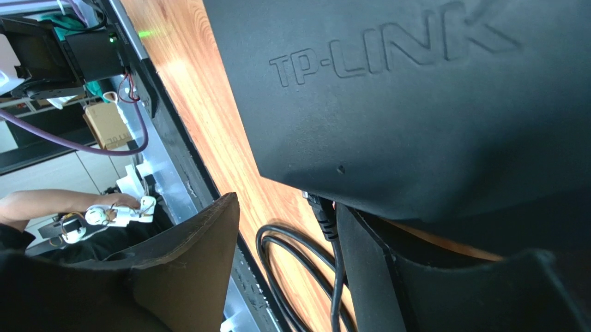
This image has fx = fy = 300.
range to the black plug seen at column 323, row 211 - 13.9 centimetres
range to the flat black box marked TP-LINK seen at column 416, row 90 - 6.7 centimetres
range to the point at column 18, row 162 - 341.5 centimetres
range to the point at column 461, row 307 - 4.9 centimetres
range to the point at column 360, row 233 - 10.3 centimetres
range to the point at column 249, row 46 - 11.4 centimetres
